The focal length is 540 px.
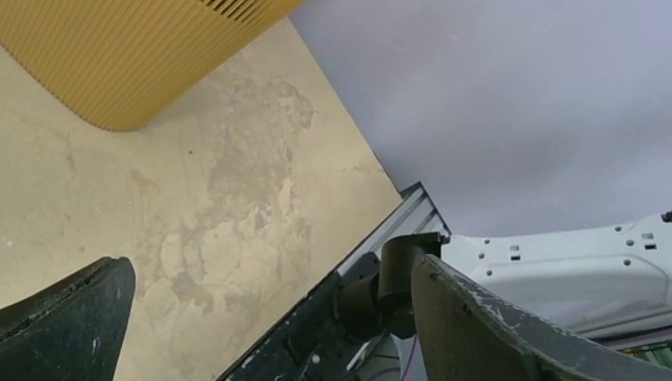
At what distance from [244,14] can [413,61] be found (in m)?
0.462

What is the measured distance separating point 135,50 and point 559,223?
2.064 feet

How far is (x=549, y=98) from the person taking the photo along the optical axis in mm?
727

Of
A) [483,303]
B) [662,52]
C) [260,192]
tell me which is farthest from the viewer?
[662,52]

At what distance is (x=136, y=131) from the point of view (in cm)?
51.8

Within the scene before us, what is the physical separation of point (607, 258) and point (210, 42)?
364 mm

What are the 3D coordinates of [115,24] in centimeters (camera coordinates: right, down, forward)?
(-16.5, -12.4, 38.5)

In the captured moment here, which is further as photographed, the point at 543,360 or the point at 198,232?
the point at 198,232

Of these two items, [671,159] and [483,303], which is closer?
[483,303]

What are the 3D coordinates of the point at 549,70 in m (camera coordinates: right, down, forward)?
(0.276, -0.157, 0.713)

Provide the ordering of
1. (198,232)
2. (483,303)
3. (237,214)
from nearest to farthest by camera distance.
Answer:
(483,303) < (198,232) < (237,214)

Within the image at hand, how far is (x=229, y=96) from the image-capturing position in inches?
24.96

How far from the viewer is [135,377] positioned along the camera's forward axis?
42.4 centimetres

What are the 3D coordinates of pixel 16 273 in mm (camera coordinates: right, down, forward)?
(-242, 63, 388)

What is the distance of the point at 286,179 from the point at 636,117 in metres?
0.442

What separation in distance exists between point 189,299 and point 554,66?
1.765 feet

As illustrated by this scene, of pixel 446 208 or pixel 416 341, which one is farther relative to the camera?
pixel 446 208

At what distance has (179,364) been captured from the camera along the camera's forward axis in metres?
0.456

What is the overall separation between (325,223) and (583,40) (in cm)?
39.2

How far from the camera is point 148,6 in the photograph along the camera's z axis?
14.39 inches

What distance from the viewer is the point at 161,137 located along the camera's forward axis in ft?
1.764

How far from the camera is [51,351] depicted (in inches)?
3.72

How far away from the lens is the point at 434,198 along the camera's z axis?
86.5cm
